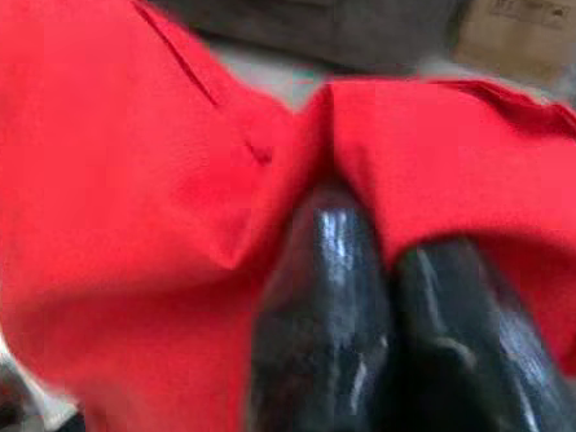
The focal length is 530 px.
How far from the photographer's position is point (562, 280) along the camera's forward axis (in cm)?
7.6

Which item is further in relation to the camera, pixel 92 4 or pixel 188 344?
pixel 92 4

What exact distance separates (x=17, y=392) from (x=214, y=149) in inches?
16.29

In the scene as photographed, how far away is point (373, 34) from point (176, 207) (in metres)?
0.93

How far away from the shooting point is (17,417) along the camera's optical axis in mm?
440

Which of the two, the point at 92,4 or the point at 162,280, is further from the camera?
the point at 92,4

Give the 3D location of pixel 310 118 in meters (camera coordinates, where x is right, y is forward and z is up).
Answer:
(0.003, 0.079, 0.015)

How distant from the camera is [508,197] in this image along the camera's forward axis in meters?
0.07

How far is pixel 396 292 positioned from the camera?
2.39 inches

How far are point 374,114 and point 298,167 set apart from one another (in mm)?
14

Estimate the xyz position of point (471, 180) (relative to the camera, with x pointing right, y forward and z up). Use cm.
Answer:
(2.6, 7.4, 0.5)

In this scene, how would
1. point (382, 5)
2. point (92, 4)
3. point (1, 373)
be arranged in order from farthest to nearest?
point (382, 5)
point (1, 373)
point (92, 4)

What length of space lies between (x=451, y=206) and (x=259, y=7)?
100.5 centimetres

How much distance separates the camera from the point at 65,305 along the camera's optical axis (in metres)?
0.11

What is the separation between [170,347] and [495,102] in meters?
0.08

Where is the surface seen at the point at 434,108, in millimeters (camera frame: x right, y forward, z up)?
(23, 81, 17)

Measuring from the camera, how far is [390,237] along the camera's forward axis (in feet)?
0.21

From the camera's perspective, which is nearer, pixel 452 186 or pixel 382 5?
pixel 452 186

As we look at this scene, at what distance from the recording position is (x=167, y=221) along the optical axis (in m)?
0.10

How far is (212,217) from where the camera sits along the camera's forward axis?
100mm

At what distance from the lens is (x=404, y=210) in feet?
0.22

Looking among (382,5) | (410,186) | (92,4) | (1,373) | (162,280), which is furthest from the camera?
(382,5)
